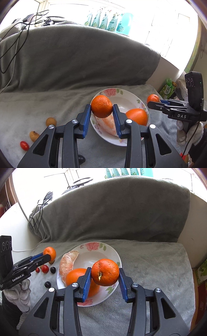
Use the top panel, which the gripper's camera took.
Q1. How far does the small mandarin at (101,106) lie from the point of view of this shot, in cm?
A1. 10.9cm

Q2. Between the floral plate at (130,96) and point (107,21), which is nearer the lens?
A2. the floral plate at (130,96)

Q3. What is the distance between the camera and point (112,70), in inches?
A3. 11.4in

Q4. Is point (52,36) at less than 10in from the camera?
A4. yes

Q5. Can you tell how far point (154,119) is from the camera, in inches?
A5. 8.9in

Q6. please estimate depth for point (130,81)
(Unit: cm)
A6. 36.5cm

